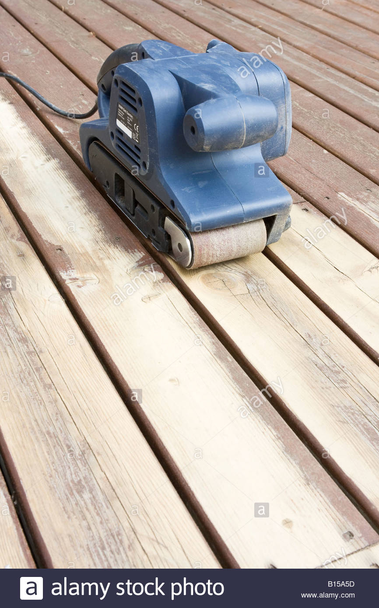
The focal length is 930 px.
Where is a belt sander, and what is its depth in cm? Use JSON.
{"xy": [193, 148], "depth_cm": 84.8}
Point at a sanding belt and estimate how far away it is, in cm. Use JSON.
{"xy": [227, 242], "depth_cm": 89.2}
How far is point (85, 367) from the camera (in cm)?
81.5
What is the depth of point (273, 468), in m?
0.754
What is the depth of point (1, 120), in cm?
113.1
